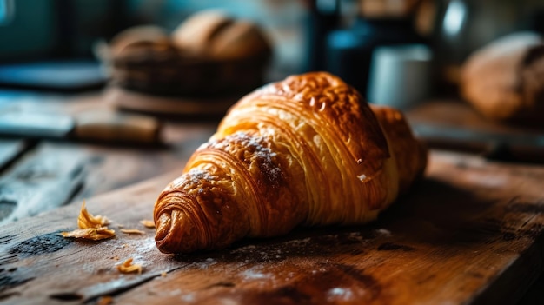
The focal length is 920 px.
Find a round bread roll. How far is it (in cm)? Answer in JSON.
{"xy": [220, 36], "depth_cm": 111.5}
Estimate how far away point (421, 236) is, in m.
0.716
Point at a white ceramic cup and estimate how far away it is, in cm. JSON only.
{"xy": [400, 76], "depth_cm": 112.2}
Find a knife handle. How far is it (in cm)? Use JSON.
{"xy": [116, 128], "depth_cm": 94.9}
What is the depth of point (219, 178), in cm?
69.0
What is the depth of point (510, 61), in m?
1.056
